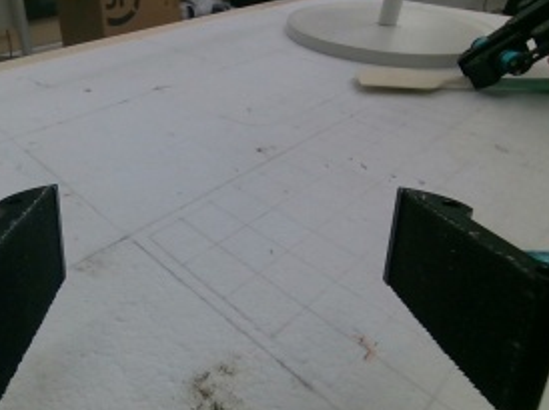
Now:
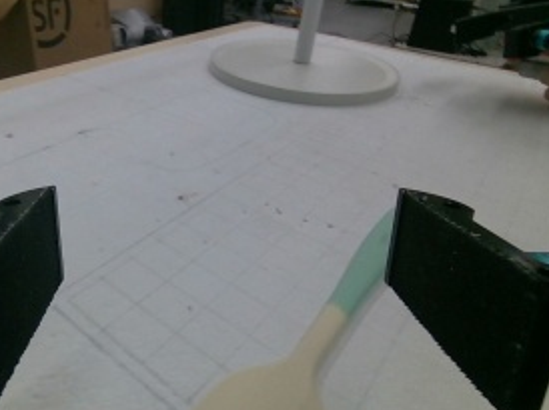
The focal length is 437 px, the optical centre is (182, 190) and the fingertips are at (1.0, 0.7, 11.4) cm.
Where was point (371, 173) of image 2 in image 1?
[468, 132]
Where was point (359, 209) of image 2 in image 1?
[454, 167]
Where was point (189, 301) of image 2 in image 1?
[270, 244]
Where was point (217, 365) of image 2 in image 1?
[301, 305]
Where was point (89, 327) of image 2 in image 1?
[169, 262]
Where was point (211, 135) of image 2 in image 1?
[289, 93]
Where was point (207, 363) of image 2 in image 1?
[290, 303]
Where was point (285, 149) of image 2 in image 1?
[370, 107]
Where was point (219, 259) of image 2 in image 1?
[301, 207]
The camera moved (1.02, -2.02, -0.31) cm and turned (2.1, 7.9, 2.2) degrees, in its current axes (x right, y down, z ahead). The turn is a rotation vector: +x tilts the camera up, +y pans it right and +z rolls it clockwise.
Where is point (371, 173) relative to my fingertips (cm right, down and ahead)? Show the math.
In image 1: (468, 132)
Lens distortion: small
With the camera's turn undone = (468, 132) rotated by (-2.1, -7.9, -2.2) degrees = (386, 143)
Disparity in y = 143 - 173 = -30 px
Pixels from centre = 143 - 190 = -47 px
Depth = (focal length * move down - pixels from centre * move ahead) / disparity = (437 * (-2.02) - (-47) * (-0.31)) / (-30) = (-882.74 - 14.57) / (-30) = -897.31 / (-30) = 29.9 cm
Right of the camera = (x - centre x) * depth / focal length = (371 - 182) * 29.9 / 437 = 12.9 cm
Down from the camera = (y - centre y) * depth / focal length = (173 - 190) * 29.9 / 437 = -1.2 cm
Offset = (right, down, depth) - fingertips = (12.9, -1.2, 29.9) - (1.0, 0.7, 11.4) = (11.9, -1.9, 18.5) cm
Would closing now pinch that exact spot? no
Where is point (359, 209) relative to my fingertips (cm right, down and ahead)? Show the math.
In image 1: (454, 167)
Lens distortion: small
With the camera's turn undone = (454, 167) rotated by (-2.1, -7.9, -2.2) degrees = (376, 176)
Disparity in y = 176 - 209 = -33 px
Pixels from centre = 176 - 190 = -14 px
Depth = (focal length * move down - pixels from centre * move ahead) / disparity = (437 * (-2.02) - (-14) * (-0.31)) / (-33) = (-882.74 - 4.34) / (-33) = -887.08 / (-33) = 26.9 cm
Right of the camera = (x - centre x) * depth / focal length = (359 - 182) * 26.9 / 437 = 10.9 cm
Down from the camera = (y - centre y) * depth / focal length = (209 - 190) * 26.9 / 437 = 1.2 cm
Offset = (right, down, depth) - fingertips = (10.9, 1.2, 26.9) - (1.0, 0.7, 11.4) = (9.9, 0.5, 15.5) cm
Would closing now pinch that exact spot? no
